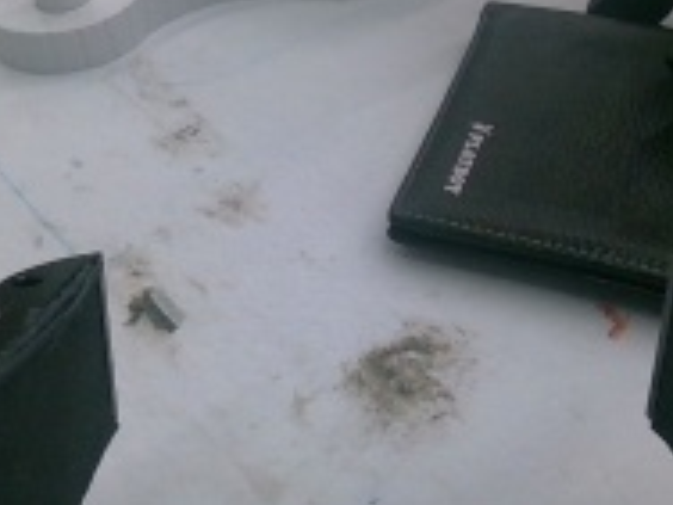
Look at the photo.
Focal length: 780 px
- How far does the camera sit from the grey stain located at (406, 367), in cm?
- Close to 18.5 cm.
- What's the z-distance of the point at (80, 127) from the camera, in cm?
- That's 25.3 cm.
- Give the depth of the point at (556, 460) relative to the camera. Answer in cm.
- Estimated at 16.7 cm.
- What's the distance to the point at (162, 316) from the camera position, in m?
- Approximately 0.196 m.
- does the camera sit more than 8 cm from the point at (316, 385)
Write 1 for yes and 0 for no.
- 1
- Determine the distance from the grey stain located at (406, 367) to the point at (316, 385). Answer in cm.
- 2.2 cm
